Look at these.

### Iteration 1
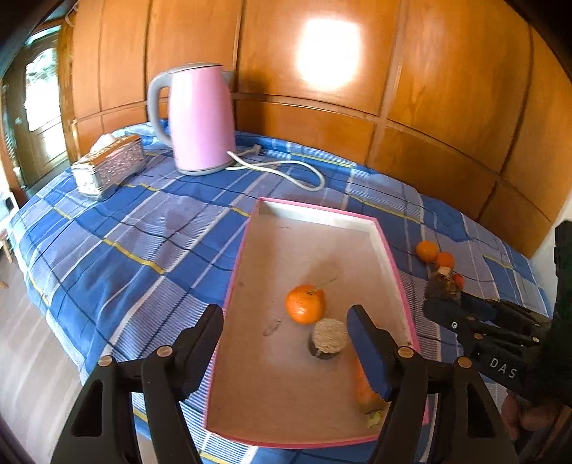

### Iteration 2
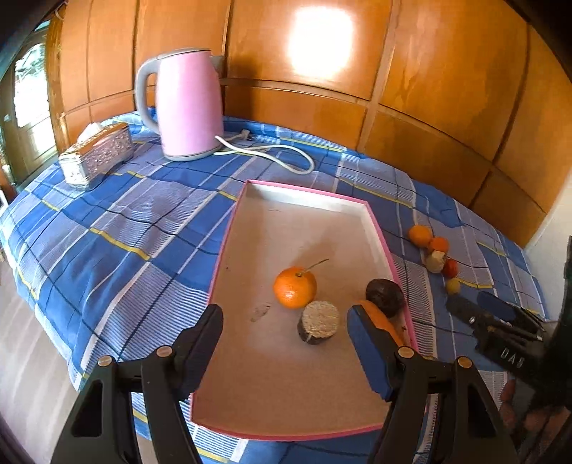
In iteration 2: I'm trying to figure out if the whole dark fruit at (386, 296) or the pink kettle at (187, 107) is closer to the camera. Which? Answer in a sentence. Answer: Comparing the whole dark fruit at (386, 296) with the pink kettle at (187, 107), the nearer to the camera is the whole dark fruit.
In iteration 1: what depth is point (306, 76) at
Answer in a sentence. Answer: Along the camera's viewing axis, point (306, 76) is 15.9 inches out.

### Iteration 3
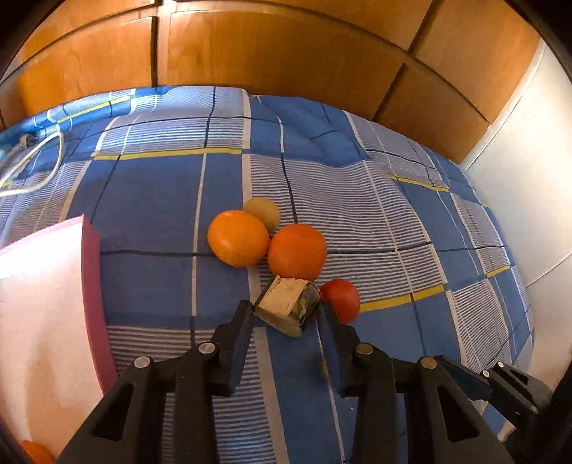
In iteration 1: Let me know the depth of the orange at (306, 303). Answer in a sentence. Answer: The orange at (306, 303) lies at roughly 7.7 inches from the camera.
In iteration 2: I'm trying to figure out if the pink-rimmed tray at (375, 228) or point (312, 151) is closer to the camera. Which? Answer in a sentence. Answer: Comparing how far the pink-rimmed tray at (375, 228) and point (312, 151) are from the camera, the nearer is the pink-rimmed tray at (375, 228).
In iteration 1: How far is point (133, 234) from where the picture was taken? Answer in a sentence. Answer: The depth at point (133, 234) is 11.0 inches.
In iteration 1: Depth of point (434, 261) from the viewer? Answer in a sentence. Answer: From the lens, point (434, 261) is about 11.8 inches away.
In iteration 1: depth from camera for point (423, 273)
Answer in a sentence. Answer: Along the camera's viewing axis, point (423, 273) is 11.7 inches out.
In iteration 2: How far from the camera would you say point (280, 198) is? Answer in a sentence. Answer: Point (280, 198) lies at roughly 12.6 inches from the camera.
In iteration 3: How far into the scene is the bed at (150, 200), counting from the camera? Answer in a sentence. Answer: The distance from the camera to the bed at (150, 200) is 5.9 inches.
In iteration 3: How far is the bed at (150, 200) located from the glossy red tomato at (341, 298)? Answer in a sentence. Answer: In the real scene, the bed at (150, 200) and the glossy red tomato at (341, 298) are separated by 6.3 inches, point to point.
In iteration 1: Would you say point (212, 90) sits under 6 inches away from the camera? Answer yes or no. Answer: no
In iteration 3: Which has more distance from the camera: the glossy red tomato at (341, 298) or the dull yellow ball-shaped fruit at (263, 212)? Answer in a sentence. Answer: Of the dull yellow ball-shaped fruit at (263, 212) and the glossy red tomato at (341, 298), the more distant from the viewpoint is the dull yellow ball-shaped fruit.
